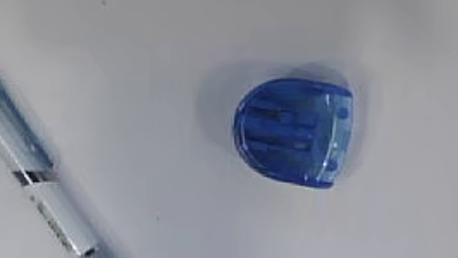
narrower than 2 cm, the blue pencil sharpener? Write 1 for yes and 0 for no. -> 0
Find the distance between the blue pencil sharpener and the camera. -> 29.5 cm from the camera.
